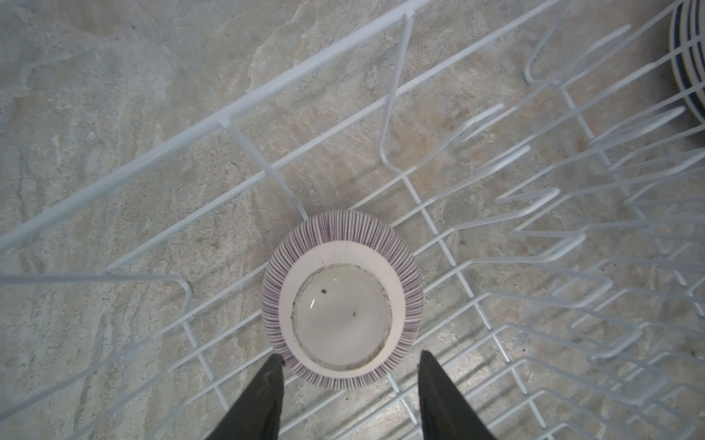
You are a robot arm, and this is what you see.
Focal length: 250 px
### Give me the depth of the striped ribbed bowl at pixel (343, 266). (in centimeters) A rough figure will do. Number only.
12

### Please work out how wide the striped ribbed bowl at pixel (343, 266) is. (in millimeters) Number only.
84

